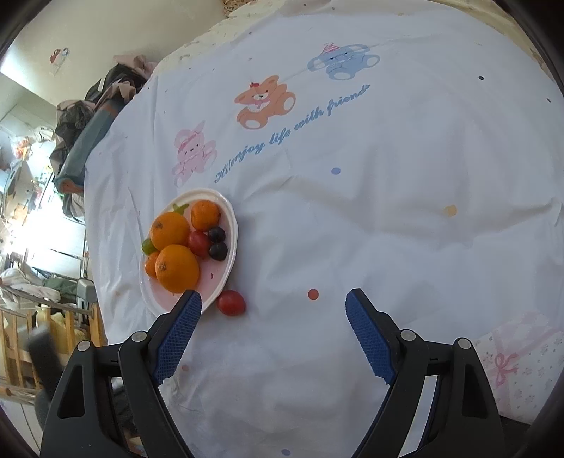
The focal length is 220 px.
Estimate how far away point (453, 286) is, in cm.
13.7
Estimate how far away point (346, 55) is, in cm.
26.8
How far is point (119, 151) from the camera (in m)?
0.500
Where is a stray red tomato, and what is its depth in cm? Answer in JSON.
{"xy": [231, 302], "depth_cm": 22.6}
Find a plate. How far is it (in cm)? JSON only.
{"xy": [231, 226], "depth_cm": 26.3}
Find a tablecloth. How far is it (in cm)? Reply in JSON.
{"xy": [388, 218], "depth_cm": 18.7}
